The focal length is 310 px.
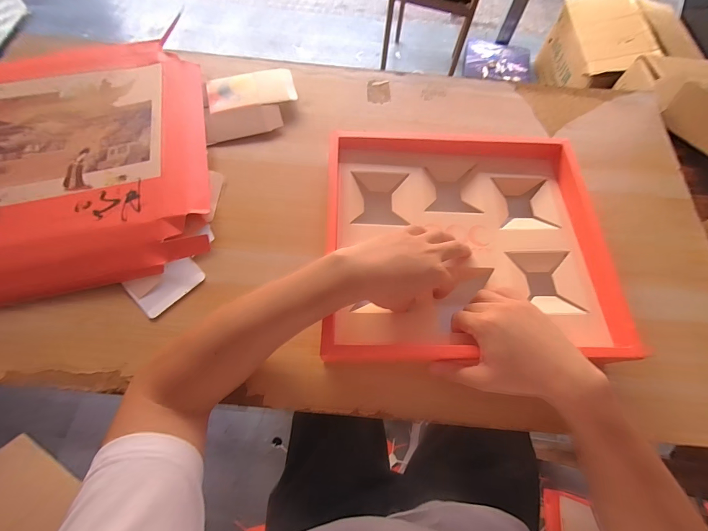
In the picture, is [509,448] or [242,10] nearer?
[509,448]

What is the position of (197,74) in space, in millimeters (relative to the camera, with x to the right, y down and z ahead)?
(-277, -339, 555)

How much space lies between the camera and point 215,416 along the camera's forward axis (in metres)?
0.965

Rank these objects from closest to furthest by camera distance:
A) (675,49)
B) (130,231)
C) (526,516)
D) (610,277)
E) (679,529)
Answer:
(679,529)
(610,277)
(130,231)
(526,516)
(675,49)

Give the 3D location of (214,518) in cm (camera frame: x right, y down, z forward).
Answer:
(-38.4, 69.7, 86.2)

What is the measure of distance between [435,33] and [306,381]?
2130 mm

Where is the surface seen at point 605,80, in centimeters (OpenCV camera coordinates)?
(104.9, -77.1, 130.3)

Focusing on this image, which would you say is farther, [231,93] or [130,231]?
[231,93]

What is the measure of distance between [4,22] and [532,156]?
2.508m

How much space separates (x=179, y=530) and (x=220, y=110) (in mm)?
549

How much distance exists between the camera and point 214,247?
0.441m

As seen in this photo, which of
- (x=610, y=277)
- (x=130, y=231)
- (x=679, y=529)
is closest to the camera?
(x=679, y=529)

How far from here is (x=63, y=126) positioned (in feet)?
1.639

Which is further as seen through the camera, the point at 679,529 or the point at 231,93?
the point at 231,93

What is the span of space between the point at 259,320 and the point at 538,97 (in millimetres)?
635

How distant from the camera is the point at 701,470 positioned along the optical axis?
0.503 meters

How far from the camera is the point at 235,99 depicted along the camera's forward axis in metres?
0.533

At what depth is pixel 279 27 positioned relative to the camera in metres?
1.819

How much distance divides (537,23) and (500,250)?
7.921 feet

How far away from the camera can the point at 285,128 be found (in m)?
0.528

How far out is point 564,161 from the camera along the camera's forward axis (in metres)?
0.459

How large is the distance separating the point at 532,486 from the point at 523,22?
2509 mm

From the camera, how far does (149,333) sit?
0.405 metres
